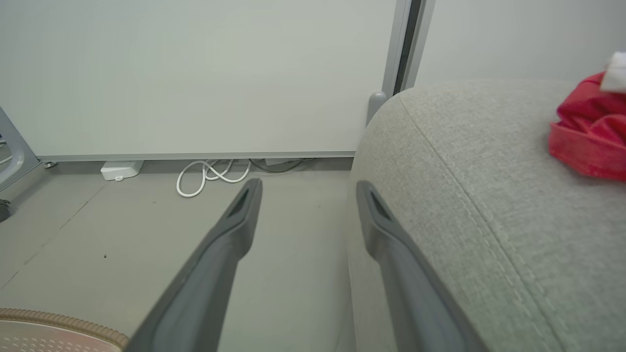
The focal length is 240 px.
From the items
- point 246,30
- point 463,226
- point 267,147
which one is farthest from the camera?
point 267,147

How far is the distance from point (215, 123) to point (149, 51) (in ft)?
0.655

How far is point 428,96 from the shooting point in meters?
0.252

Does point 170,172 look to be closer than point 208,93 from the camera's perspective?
No

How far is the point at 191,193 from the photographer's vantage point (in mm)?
645

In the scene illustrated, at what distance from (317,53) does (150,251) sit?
551 millimetres

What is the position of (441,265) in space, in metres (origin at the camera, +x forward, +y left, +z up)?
(0.129, -0.072, -0.049)

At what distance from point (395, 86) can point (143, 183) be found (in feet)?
2.389

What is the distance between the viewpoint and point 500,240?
0.113 metres

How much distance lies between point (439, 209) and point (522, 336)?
0.241ft

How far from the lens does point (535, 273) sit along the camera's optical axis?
96 millimetres

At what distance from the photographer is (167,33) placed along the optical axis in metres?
0.477

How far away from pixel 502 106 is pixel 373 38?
0.380 metres

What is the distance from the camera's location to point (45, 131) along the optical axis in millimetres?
604

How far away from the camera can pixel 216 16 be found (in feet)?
1.520

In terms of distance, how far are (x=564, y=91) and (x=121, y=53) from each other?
0.725 m

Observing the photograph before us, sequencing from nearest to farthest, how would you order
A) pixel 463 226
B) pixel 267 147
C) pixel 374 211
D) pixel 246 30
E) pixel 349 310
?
pixel 374 211 < pixel 463 226 < pixel 349 310 < pixel 246 30 < pixel 267 147

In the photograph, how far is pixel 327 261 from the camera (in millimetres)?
490

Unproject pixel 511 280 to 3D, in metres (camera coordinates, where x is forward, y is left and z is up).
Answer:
(0.100, -0.087, -0.046)

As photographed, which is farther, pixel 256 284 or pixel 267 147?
pixel 267 147

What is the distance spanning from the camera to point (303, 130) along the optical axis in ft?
2.043

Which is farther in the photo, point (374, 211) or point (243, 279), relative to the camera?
point (243, 279)

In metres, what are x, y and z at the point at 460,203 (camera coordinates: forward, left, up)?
(0.139, -0.088, -0.016)
